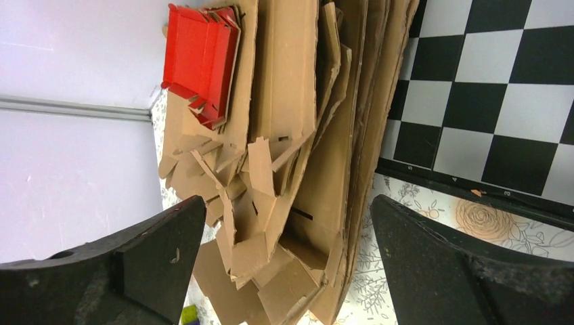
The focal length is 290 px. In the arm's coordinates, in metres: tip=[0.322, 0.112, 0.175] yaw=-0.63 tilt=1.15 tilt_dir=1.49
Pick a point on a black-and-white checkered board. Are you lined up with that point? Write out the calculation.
Black-and-white checkered board: pixel (479, 131)
Where the gripper would land if lowered straight down: (421, 189)
Offset right in the image ≈ 0.043 m
Offset up in the image ≈ 0.045 m
Image right, in the arm's axes = (cos(yaw), sin(yaw)) = (cos(-0.63), sin(-0.63)) = (0.808, -0.589)
Image up, in the arm's axes = (-sin(yaw), cos(yaw)) = (0.589, 0.808)
Move = offset right × image right + offset up × image up = 0.043 × (0.808, -0.589) + 0.045 × (0.589, 0.808) = (0.061, 0.011) m
Target = tip + move = (0.322, 0.112) + (0.061, 0.011) = (0.383, 0.123) m
Length of the move = √(0.061² + 0.011²) = 0.062 m
Lined up (within 0.02 m)? 0.062 ≥ 0.02, so no
